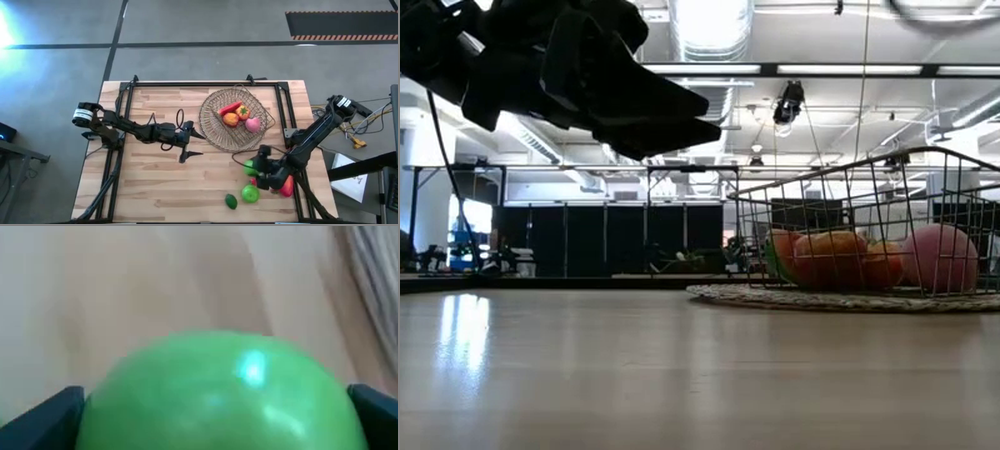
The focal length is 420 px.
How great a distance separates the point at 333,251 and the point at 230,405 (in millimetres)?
157

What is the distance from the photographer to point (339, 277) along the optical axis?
20.3cm

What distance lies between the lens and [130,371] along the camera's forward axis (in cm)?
8.4

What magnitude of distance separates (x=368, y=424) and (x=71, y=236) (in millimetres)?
161

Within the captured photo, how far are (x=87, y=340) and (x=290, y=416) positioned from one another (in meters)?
0.131

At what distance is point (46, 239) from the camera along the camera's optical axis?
201 mm

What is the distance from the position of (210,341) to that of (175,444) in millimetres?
23

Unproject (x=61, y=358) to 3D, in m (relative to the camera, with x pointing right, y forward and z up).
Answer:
(-0.060, 0.183, -0.009)

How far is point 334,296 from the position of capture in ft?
0.655

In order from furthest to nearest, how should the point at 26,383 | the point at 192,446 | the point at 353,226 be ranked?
the point at 353,226, the point at 26,383, the point at 192,446

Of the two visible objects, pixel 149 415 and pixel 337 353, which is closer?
pixel 149 415

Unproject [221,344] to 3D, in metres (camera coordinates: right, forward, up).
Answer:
(0.004, 0.084, -0.001)

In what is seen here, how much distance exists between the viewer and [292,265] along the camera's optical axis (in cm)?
20.4

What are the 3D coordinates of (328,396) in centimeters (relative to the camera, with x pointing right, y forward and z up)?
(2.5, 8.4, -1.1)

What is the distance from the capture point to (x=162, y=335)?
0.189 meters

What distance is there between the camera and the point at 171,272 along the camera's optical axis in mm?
199

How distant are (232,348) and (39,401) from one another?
4.83 inches

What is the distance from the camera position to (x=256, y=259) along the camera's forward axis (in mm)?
204

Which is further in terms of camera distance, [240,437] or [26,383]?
[26,383]

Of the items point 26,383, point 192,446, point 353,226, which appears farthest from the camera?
point 353,226

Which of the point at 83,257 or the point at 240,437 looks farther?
the point at 83,257

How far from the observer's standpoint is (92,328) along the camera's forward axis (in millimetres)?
188

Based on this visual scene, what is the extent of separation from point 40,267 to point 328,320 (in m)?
0.136
